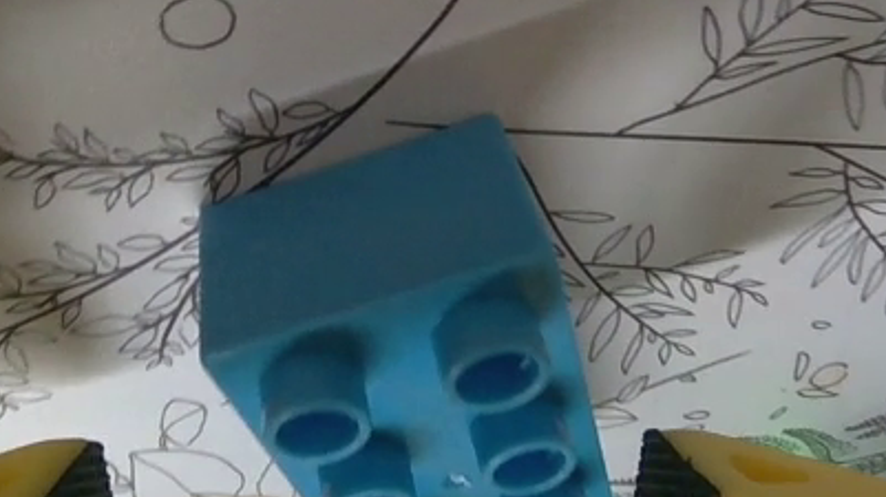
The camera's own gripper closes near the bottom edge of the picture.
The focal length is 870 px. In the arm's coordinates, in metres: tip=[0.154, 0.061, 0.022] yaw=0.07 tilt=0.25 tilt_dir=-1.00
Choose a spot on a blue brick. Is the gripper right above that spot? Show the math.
Blue brick: at (414, 369)
Going straight down, the gripper lands at: (375, 473)
Gap right in the image ≈ 0.003 m
Gap up in the image ≈ 0.020 m
Image right, in the arm's axes = (cos(yaw), sin(yaw)) = (cos(0.07), sin(0.07)) = (0.998, 0.070)
Image up, in the arm's axes = (-sin(yaw), cos(yaw)) = (-0.070, 0.998)
Move = gap right × image right + gap up × image up = 0.003 × (0.998, 0.070) + 0.020 × (-0.070, 0.998) = (0.002, 0.020) m
Target = tip + move = (0.154, 0.061) + (0.002, 0.020) = (0.156, 0.081) m
Distance to move = √(0.002² + 0.020²) = 0.02010 m
Lined up (within 0.02 m)? 0.02010 ≥ 0.02, so no
